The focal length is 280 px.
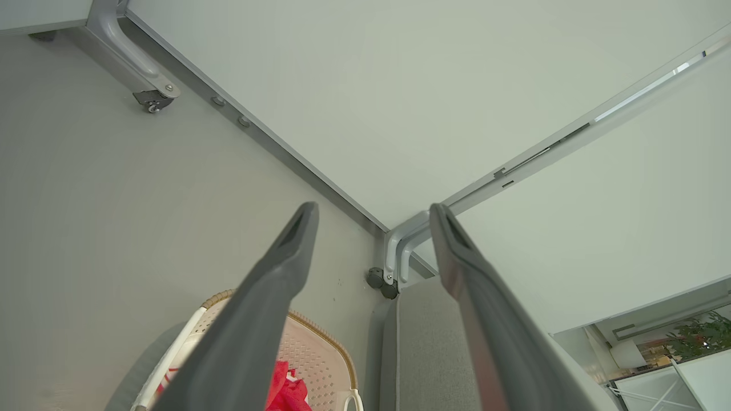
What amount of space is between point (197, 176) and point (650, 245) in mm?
1498

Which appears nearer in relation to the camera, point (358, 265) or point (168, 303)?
point (168, 303)

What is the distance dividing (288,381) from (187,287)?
0.888 feet

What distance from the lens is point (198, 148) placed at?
0.712 m

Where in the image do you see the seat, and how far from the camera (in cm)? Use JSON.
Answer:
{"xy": [429, 342], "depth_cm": 63.4}

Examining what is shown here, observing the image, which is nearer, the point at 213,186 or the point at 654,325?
the point at 213,186

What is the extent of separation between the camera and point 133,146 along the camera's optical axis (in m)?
0.584

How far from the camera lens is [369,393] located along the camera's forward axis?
27.98 inches

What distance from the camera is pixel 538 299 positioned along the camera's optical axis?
3.962 feet

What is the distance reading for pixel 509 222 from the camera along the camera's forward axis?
3.149 feet

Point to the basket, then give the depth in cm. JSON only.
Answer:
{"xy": [319, 342], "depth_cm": 52.1}

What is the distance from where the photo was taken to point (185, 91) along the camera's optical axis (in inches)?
30.45

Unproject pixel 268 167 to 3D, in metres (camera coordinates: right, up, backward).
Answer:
(-0.309, 0.161, -0.872)

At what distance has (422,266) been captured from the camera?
112.0 cm

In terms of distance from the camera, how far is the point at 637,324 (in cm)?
367.0

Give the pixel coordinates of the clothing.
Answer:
(285, 387)

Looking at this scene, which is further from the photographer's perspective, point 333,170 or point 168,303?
point 333,170

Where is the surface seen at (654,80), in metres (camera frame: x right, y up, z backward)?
(0.726, 0.347, -0.646)

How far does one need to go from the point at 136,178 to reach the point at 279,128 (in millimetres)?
392

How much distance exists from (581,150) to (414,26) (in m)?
0.587
